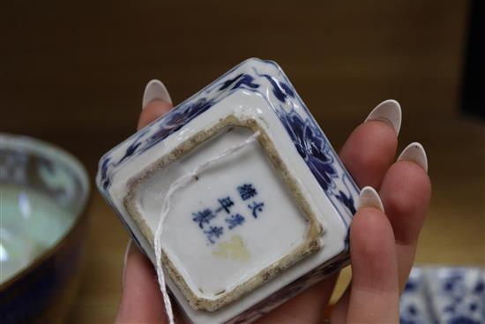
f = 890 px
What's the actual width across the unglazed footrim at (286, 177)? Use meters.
about 0.048 meters
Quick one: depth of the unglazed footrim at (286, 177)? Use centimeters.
about 26.8 centimeters
